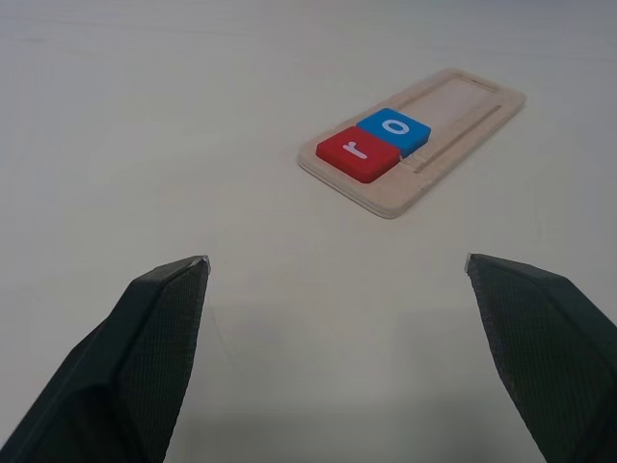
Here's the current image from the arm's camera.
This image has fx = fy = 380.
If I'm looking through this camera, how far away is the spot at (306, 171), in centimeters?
~19.9 centimeters
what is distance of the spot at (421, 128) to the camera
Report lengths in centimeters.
~21.2 centimeters
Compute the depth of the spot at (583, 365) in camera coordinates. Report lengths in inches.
~2.5 inches
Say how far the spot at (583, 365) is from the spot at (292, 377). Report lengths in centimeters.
~7.8 centimeters
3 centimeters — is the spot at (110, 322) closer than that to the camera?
No
